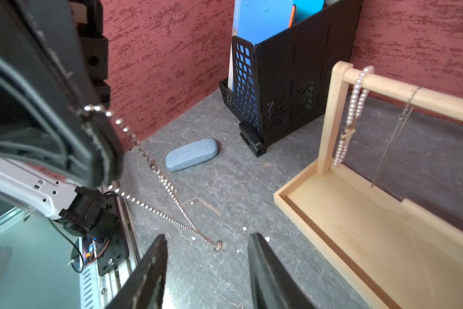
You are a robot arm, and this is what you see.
fingertips to the wooden stand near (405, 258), full move in tool frame pls
Use m. Just the number. Positive means right and down and forward.
Answer: (+0.316, +0.208, +0.129)
